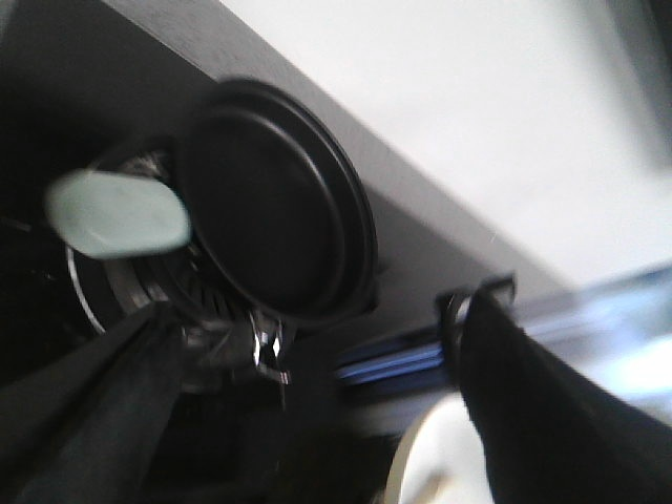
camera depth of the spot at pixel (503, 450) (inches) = 3.6
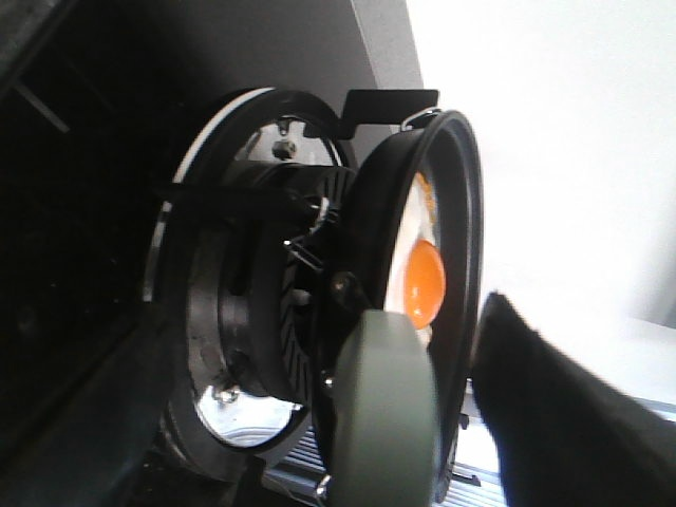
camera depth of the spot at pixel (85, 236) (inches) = 6.1
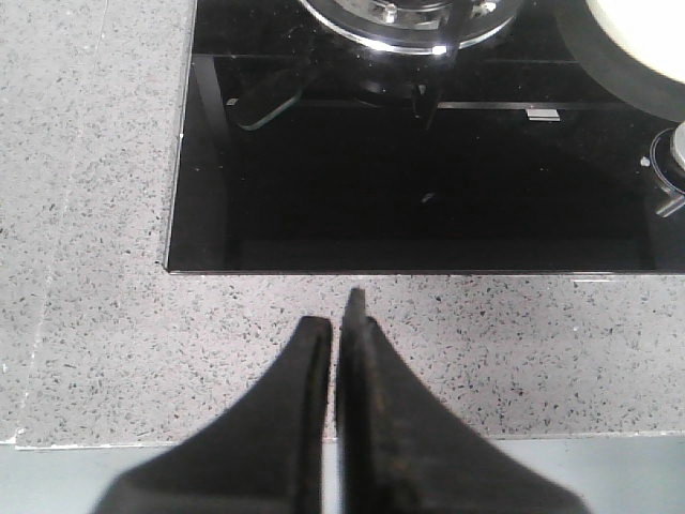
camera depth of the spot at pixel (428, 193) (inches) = 12.2
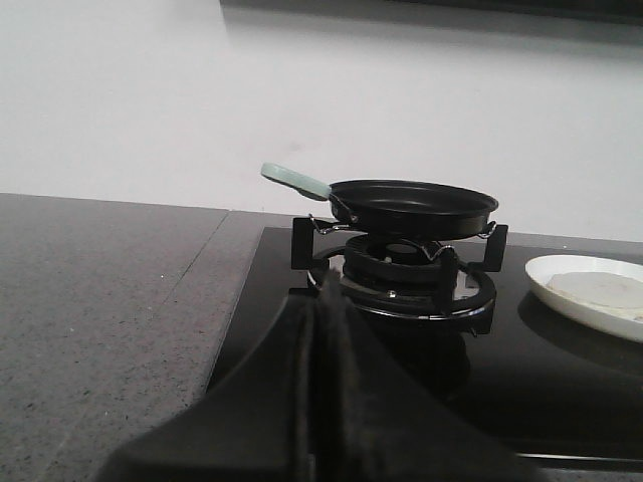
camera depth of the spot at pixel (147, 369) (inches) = 12.3
